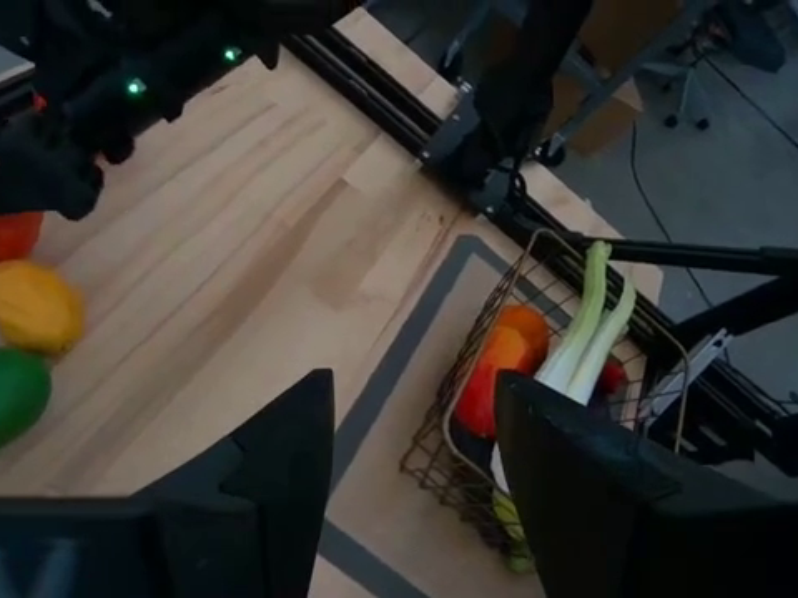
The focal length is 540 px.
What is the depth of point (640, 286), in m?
0.81
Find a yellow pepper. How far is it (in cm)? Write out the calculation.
Position in the image: (32, 301)
Edges: (34, 264), (34, 351)
Span in the image = 351 − 264 = 87 px
True span ≈ 6.2 cm
Depth = focal length × true span ÷ span in the image = 540 × 6.2 ÷ 87 = 38.5 cm
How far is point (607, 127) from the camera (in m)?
2.53
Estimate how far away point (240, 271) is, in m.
0.51
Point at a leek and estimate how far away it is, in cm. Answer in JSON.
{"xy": [561, 364], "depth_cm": 44.4}
